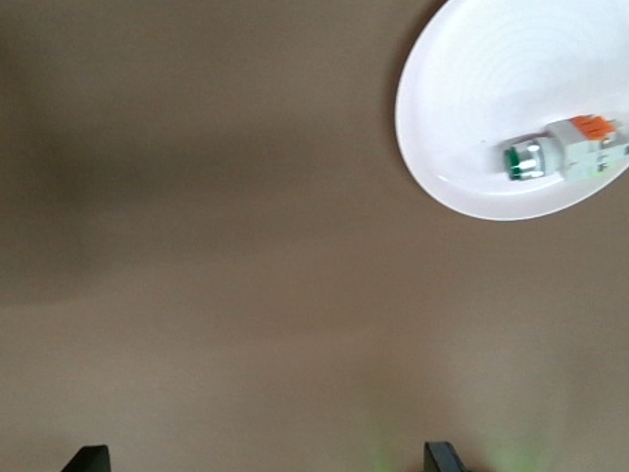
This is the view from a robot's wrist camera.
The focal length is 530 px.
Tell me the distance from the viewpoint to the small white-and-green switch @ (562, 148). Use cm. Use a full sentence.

The small white-and-green switch @ (562, 148) is at a depth of 36.8 cm.

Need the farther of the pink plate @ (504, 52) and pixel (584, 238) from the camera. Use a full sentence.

Of the pink plate @ (504, 52) and pixel (584, 238), the camera is farther from pixel (584, 238).

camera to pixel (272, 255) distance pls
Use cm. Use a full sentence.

Pixel (272, 255) appears at a camera distance of 44.8 cm.

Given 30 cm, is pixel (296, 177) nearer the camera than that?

no

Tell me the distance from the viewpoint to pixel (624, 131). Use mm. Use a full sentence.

Looking through the camera, pixel (624, 131) is about 379 mm away.

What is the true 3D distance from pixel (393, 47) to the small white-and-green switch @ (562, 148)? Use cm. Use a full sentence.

In the real scene, pixel (393, 47) and the small white-and-green switch @ (562, 148) are separated by 13.5 cm, point to point.

